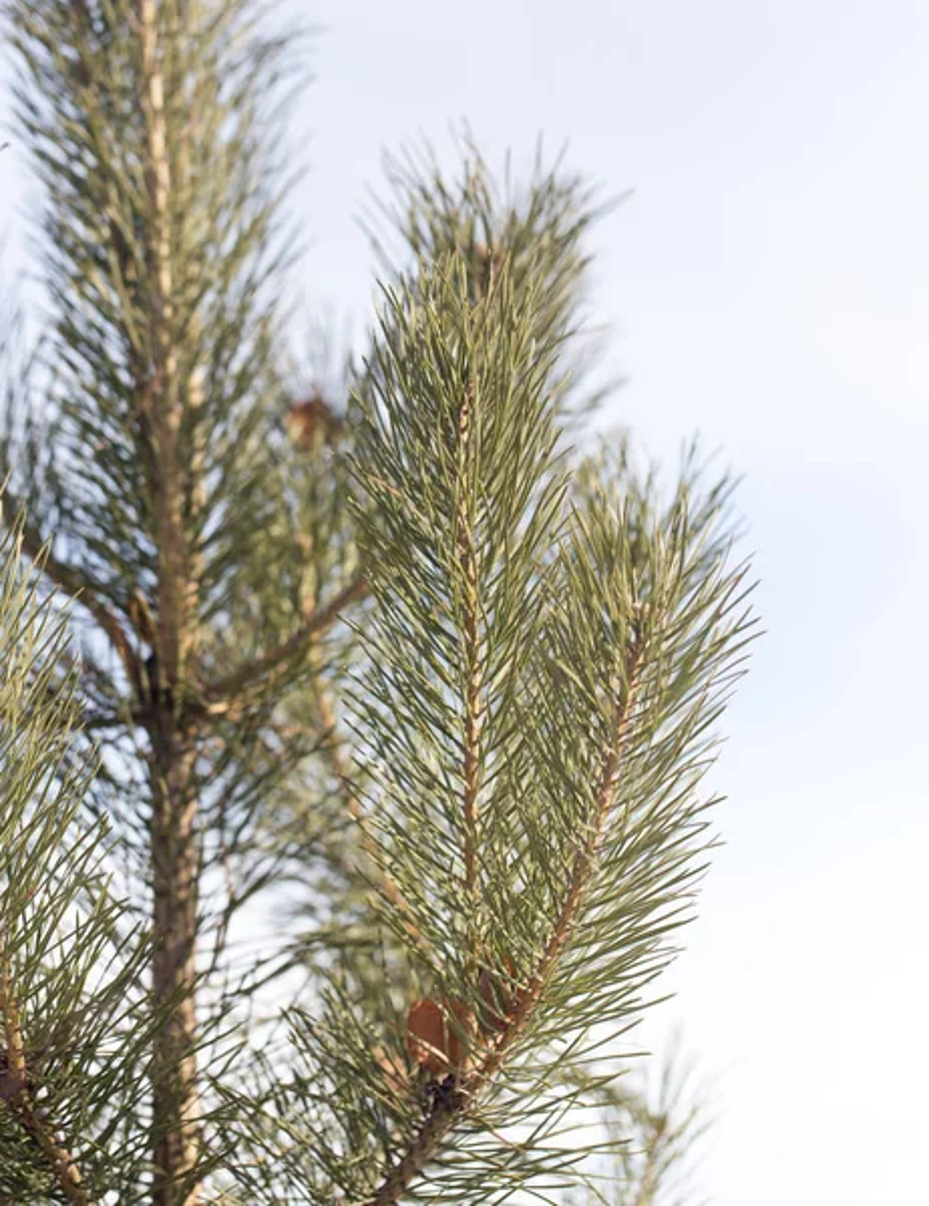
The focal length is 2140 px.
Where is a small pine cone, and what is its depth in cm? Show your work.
Pixel: (439, 1034)
Endpoints: (437, 1074), (441, 1001)
Size in the image = √((441 − 437)² + (1074 − 1001)²) = 73 px
Physical size ≈ 3.6 cm
Depth = focal length × physical size ÷ size in the image = 2140 × 3.6 ÷ 73 = 105.5 cm
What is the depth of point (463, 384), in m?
1.02
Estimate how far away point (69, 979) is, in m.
1.02
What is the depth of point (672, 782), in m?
1.02
